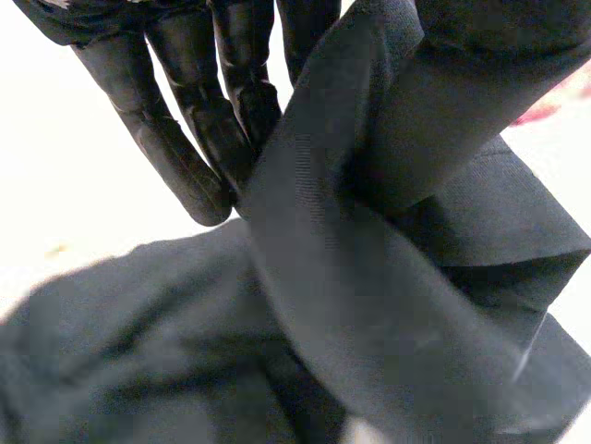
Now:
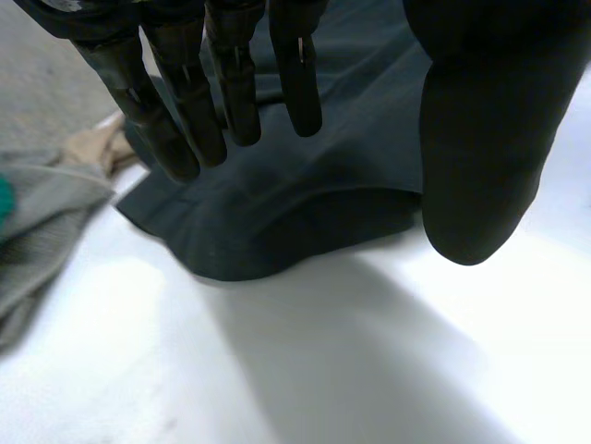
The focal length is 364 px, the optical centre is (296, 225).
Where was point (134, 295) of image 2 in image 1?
out of view
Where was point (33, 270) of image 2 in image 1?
out of view
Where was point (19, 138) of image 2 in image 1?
out of view
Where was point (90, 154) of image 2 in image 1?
out of view
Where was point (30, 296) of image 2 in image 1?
out of view
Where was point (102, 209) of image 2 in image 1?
out of view
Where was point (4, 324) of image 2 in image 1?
out of view
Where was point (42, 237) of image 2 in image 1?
out of view
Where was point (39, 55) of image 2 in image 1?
out of view
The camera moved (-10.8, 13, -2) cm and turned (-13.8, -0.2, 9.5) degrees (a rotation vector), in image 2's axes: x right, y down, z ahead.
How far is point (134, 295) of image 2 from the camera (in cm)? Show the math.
In image 1: out of view, so can't triangulate
Estimated depth ≈ 24.6 cm
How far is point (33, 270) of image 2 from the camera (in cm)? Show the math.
In image 1: out of view, so can't triangulate
Estimated depth ≈ 29.0 cm
